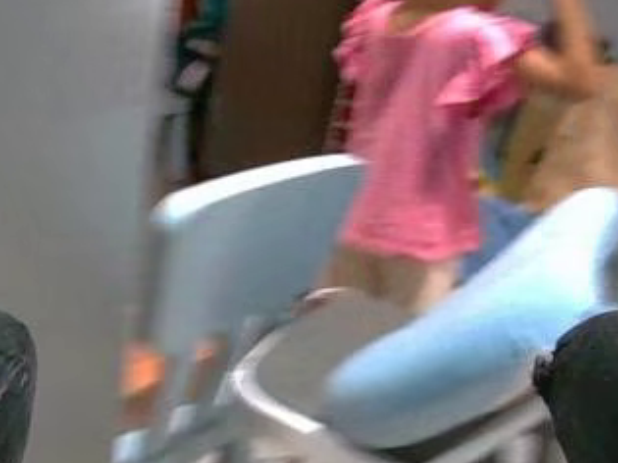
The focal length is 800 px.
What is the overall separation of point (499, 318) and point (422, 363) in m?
0.08

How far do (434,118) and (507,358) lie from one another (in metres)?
0.58

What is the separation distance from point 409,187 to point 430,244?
9.2cm

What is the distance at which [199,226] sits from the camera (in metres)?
0.76

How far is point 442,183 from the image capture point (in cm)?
120.6

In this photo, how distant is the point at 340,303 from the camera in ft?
3.48

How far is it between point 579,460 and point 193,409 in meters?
0.85

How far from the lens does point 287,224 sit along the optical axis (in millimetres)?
894

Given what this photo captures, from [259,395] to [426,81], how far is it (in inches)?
21.92

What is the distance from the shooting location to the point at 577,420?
99 millimetres

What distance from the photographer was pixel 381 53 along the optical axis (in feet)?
4.05

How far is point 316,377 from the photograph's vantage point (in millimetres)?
892

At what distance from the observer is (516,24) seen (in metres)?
1.16

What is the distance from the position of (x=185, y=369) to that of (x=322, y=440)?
0.561 feet

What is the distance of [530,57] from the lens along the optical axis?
114.5 centimetres

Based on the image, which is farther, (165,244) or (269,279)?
(269,279)

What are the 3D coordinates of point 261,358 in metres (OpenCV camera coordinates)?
(-0.055, 0.147, 0.905)

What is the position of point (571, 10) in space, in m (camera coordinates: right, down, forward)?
(0.349, -0.293, 1.131)

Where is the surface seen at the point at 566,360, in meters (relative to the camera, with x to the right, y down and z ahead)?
(0.032, 0.016, 0.102)
